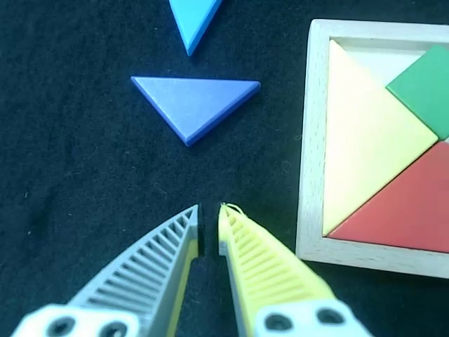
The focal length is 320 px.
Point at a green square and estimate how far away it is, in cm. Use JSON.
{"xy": [427, 87], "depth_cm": 15.1}
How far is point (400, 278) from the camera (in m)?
0.14
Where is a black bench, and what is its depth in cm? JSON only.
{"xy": [69, 175], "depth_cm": 16.0}
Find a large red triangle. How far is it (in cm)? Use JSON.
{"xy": [407, 203], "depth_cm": 13.9}
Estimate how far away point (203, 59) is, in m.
0.17
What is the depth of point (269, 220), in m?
0.15
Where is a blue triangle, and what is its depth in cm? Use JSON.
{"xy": [193, 104], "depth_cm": 15.4}
